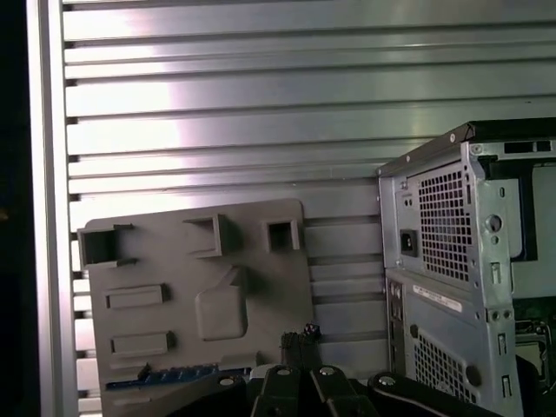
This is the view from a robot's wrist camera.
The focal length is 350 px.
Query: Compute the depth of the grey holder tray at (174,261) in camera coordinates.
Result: 339 mm
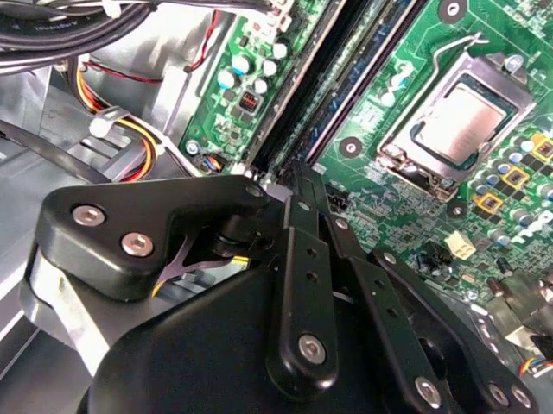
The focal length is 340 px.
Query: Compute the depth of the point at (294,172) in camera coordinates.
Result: 162 mm
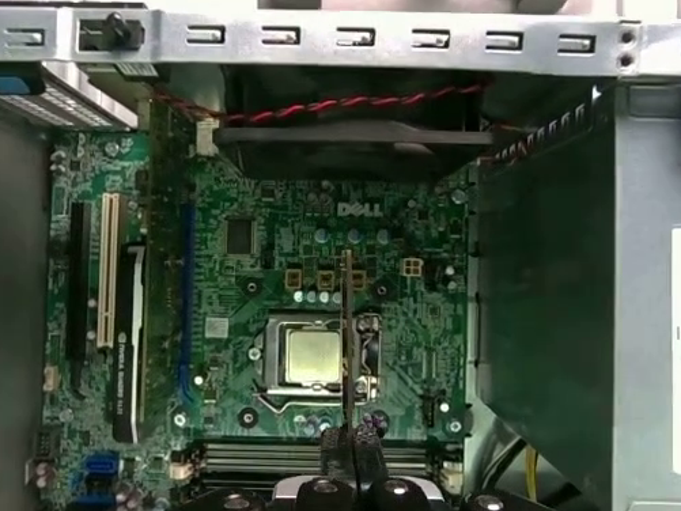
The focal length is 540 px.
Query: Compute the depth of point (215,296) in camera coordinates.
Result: 312 mm
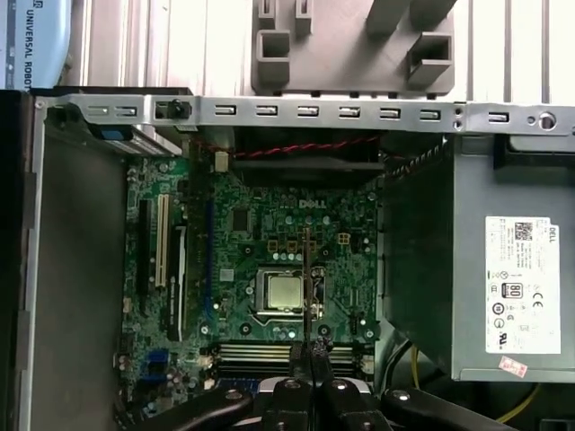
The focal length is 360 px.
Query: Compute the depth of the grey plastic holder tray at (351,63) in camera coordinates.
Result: 359 mm
